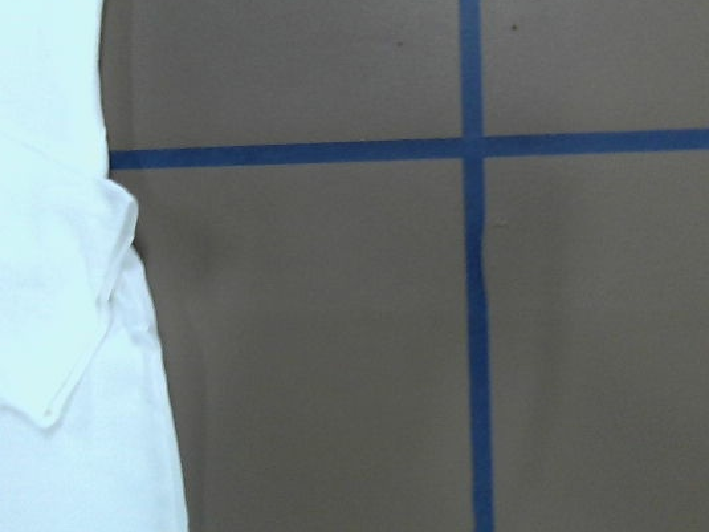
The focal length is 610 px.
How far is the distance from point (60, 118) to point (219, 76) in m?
0.084

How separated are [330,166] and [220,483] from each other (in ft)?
0.540

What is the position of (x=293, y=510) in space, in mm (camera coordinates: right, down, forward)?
(-30, 119, 299)

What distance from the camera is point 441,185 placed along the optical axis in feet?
0.967

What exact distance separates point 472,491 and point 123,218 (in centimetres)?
21.5

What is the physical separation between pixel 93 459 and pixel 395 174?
205 mm

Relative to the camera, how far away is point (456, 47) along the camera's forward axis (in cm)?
29.4

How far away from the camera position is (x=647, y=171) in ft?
0.952

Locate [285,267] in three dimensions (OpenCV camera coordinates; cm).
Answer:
(-3.4, 0.1, 29.9)

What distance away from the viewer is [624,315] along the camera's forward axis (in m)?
0.291

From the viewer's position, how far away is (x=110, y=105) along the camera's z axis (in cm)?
30.3

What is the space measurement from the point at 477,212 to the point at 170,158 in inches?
6.03

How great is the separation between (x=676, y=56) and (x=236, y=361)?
254 millimetres

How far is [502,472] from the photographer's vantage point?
294 mm

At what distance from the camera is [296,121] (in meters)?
0.298

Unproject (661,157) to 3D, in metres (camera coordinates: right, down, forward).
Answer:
(0.143, -0.051, 0.290)

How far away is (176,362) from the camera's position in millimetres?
302

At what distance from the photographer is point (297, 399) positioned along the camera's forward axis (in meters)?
0.299
